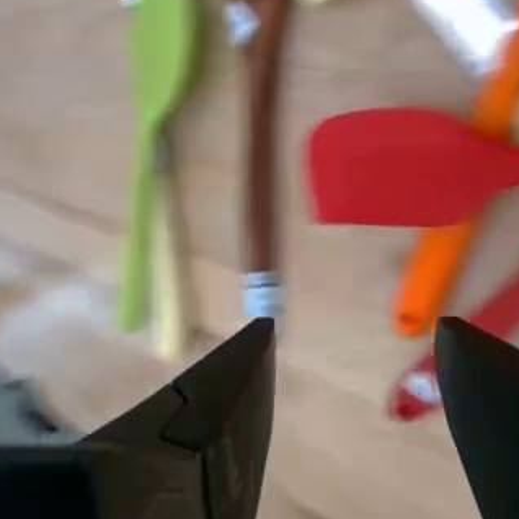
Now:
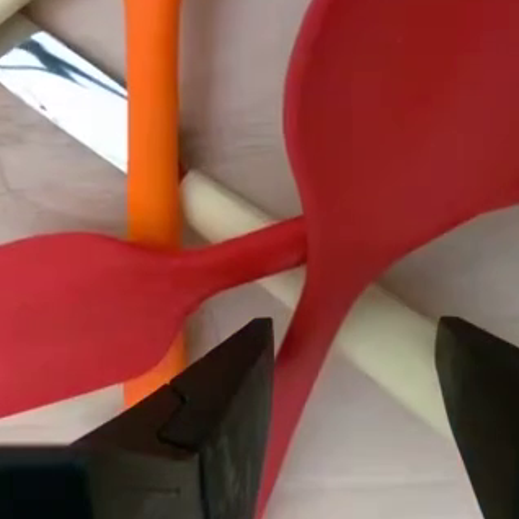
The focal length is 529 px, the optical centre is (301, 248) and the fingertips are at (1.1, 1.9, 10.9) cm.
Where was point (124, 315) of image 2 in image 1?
[448, 180]
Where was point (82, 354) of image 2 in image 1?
[403, 199]
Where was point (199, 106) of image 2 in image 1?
out of view
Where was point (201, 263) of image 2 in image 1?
[518, 159]
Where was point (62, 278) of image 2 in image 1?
[416, 141]
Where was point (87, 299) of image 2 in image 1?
[427, 160]
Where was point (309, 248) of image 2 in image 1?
out of view
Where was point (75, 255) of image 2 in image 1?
[424, 128]
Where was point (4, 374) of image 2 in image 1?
[350, 197]
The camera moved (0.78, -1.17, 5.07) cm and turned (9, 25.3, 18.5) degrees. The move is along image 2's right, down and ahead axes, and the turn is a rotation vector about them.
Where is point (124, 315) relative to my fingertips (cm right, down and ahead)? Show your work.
Match in image 1: (448, 180)
Lens distortion: small
With the camera's turn undone = (448, 180) rotated by (-9, -25.3, -18.5) degrees = (198, 259)
Disparity in x = 198 - 124 = 74 px
Pixels from centre = 198 - 301 = -103 px
Depth = (focal length * move right - pixels from centre * move ahead) / disparity = (529 * 0.78 - (-103) * 5.07) / 74 = (412.62 - (-522.21)) / 74 = 934.83 / 74 = 12.6 cm
Right of the camera = (x - centre x) * depth / focal length = (124 - 301) * 12.6 / 529 = -4.2 cm
Down from the camera = (y - centre y) * depth / focal length = (315 - 248) * 12.6 / 529 = 1.6 cm
From the fingertips = (right, down, depth) - fingertips = (-4.2, 1.6, 12.6) - (1.1, 1.9, 10.9) = (-5.3, -0.3, 1.7) cm
Is that point where the fingertips would close? no
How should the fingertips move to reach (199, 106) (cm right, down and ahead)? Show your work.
Match in image 1: out of view, so can't triangulate
Estimated depth: about 12.0 cm
Right of the camera = (x - centre x) * depth / focal length = (199 - 301) * 12.0 / 529 = -2.3 cm
Down from the camera = (y - centre y) * depth / focal length = (106 - 248) * 12.0 / 529 = -3.2 cm
From the fingertips = (right, down, depth) - fingertips = (-2.3, -3.2, 12.0) - (1.1, 1.9, 10.9) = (-3.4, -5.1, 1.1) cm
Is that point where the fingertips would close? no
